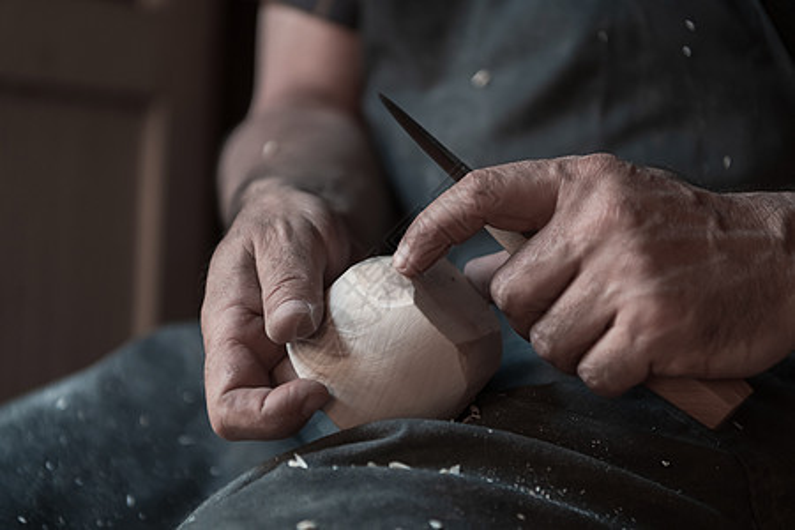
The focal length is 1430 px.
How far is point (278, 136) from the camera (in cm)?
85.8
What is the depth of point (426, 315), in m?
0.60
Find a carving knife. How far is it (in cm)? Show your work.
Position in the image: (675, 391)
Edge pixels: (382, 101), (725, 419)
Size in pixels = √((725 − 382)² + (419 − 101)²) = 468 px
True size ≈ 19.1 cm
Depth = focal length × true size ÷ size in pixels = 1430 × 19.1 ÷ 468 = 58.4 cm
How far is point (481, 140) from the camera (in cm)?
75.8
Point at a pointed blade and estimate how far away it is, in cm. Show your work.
Position in the image: (426, 142)
Edge pixels: (378, 94), (463, 175)
Size in pixels = √((463 − 378)² + (175 − 94)²) = 117 px
True size ≈ 5.1 cm
Depth = focal length × true size ÷ size in pixels = 1430 × 5.1 ÷ 117 = 62.3 cm
